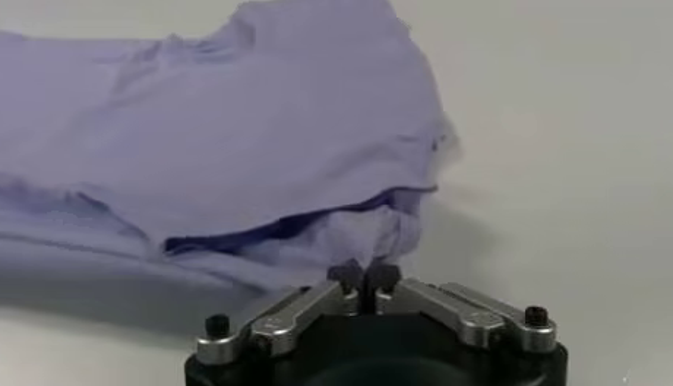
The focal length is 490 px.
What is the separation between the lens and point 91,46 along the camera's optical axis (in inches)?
20.06

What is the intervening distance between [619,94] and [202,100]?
334mm

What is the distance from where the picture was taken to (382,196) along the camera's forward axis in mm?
294

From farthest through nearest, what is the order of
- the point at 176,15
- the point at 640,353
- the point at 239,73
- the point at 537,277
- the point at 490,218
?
the point at 176,15 > the point at 239,73 > the point at 490,218 > the point at 537,277 > the point at 640,353

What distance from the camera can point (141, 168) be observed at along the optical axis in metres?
0.365

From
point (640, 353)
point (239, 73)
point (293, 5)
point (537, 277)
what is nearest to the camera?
point (640, 353)

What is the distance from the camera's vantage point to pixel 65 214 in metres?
0.342

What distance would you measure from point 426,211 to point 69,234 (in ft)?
0.748

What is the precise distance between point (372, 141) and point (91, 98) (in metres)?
0.263

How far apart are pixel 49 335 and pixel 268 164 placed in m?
0.165

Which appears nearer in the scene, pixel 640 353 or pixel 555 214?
pixel 640 353

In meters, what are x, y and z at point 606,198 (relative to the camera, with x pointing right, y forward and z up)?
(0.172, 0.294, -0.003)

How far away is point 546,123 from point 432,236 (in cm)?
13.6

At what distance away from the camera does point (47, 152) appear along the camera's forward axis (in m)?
0.396

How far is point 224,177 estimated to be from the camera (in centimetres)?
34.3

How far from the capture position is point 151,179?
1.164ft

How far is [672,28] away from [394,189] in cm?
32.0

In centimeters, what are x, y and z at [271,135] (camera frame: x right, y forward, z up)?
(-4.8, 36.8, 4.3)

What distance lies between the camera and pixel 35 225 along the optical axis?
335 mm

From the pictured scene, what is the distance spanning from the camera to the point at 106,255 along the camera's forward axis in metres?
0.308

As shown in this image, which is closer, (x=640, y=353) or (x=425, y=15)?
(x=640, y=353)

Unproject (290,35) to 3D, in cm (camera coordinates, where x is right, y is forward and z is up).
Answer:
(-4.2, 45.8, 14.6)

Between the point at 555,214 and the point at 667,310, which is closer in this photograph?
the point at 667,310
